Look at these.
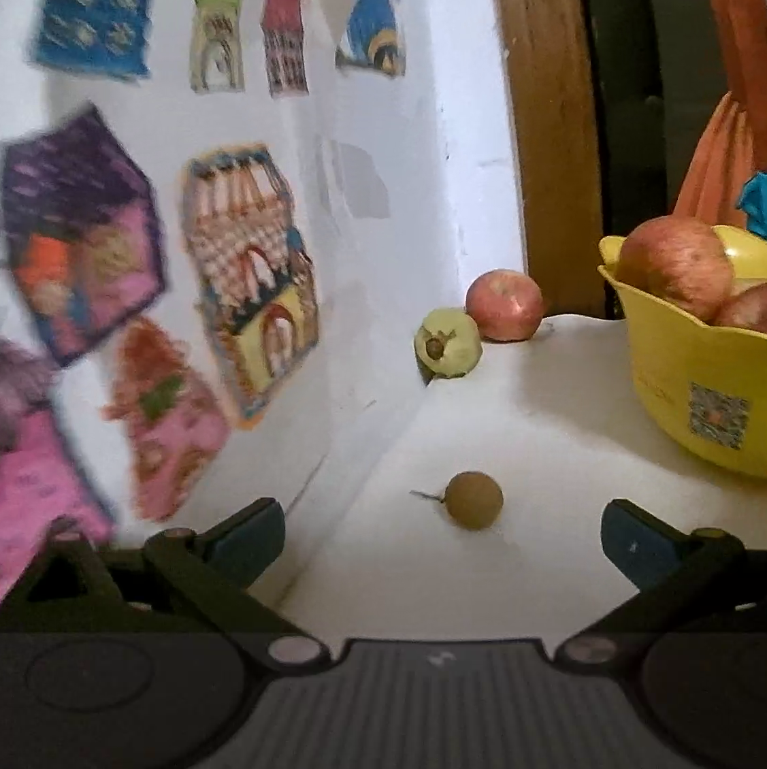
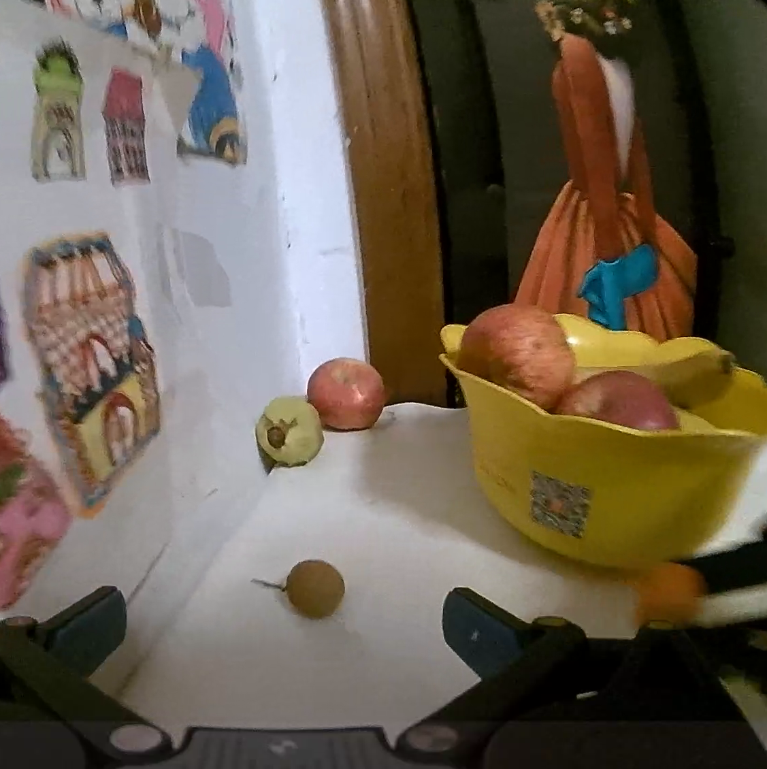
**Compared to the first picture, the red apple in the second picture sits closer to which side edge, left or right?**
Left

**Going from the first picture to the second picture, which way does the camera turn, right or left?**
Right

